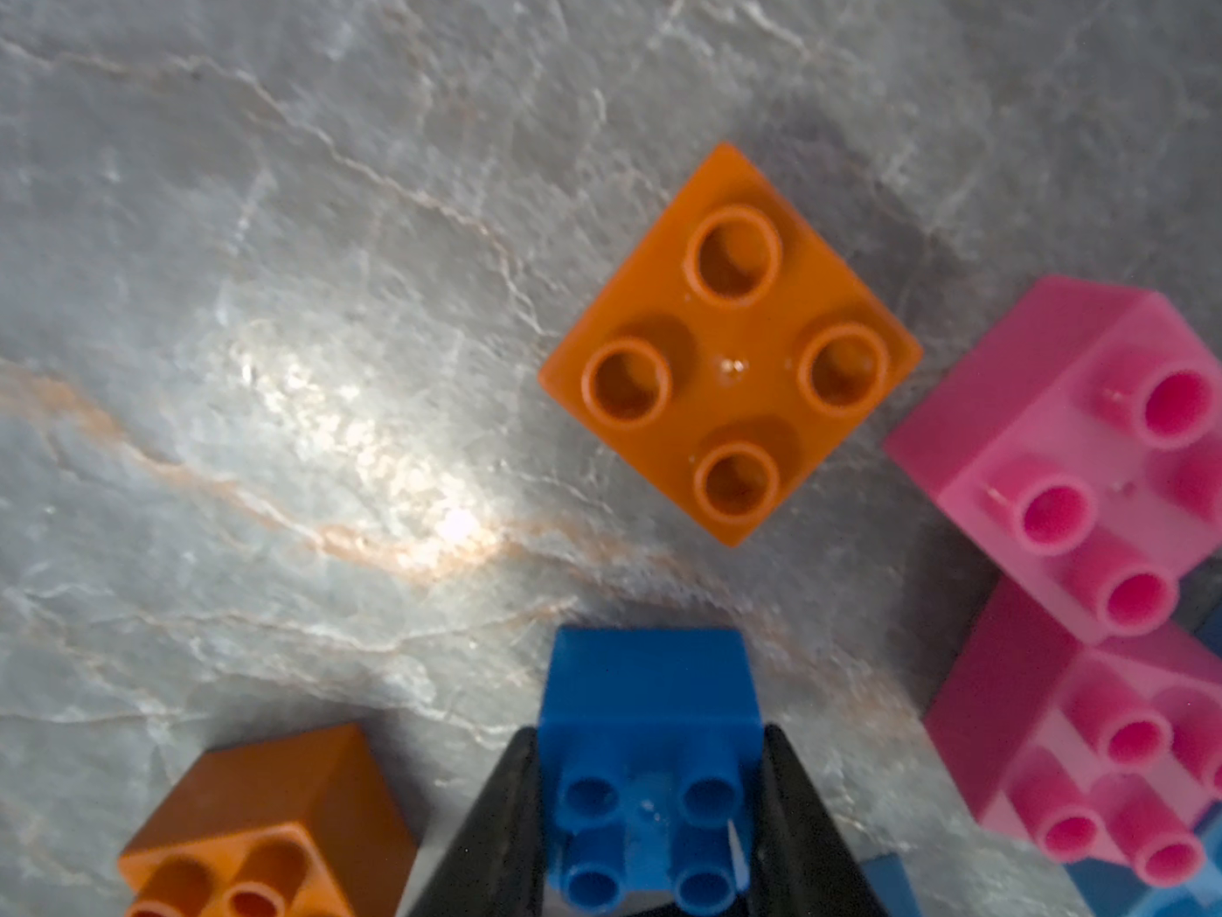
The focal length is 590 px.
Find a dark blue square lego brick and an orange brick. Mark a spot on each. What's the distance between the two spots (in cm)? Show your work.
Dark blue square lego brick: pixel (649, 728), depth ~ 8.2 cm
Orange brick: pixel (736, 350), depth ~ 6.5 cm
Offset across the image ~ 4.8 cm
Depth offset = 8.2 - 6.5 = 1.7 cm
Straight-line distance = sqrt(offset across the image**2 + depth offset**2) = sqrt(4.8**2 + 1.7**2) = 5.1 cm
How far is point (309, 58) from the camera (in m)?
0.072
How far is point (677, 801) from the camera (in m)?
0.080
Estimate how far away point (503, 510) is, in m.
0.091
